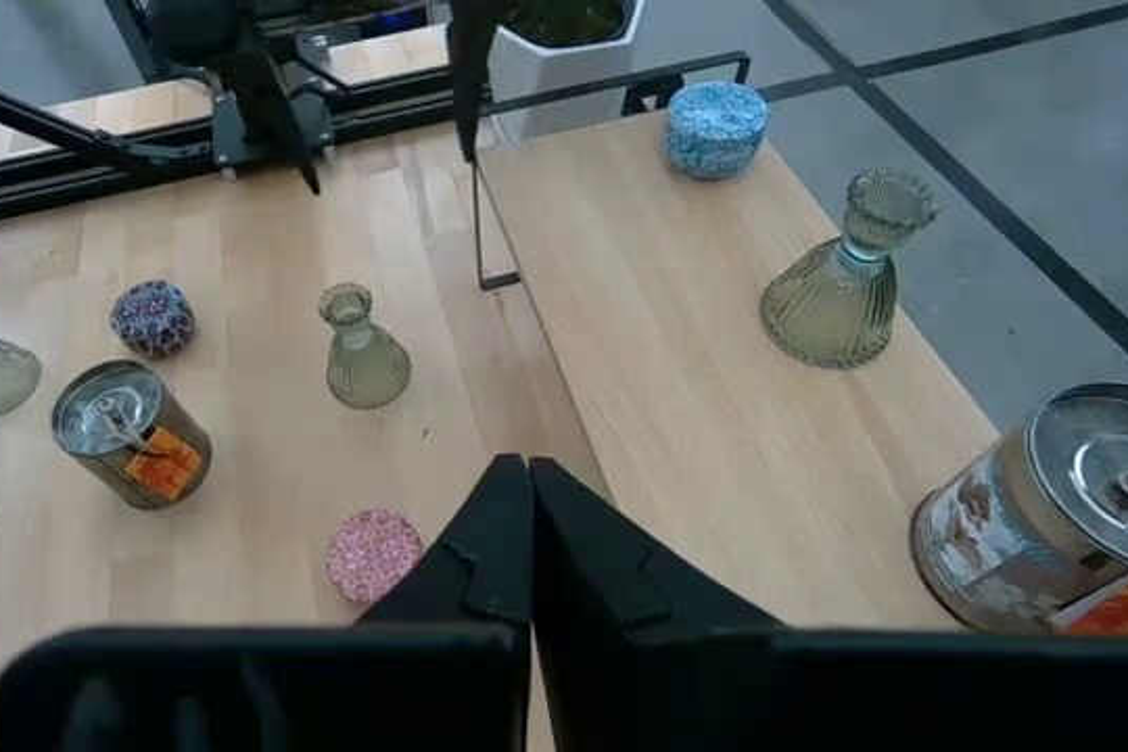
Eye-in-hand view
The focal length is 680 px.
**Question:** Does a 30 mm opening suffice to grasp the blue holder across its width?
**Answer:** no

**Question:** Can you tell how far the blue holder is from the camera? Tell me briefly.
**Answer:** I'd estimate 417 mm.

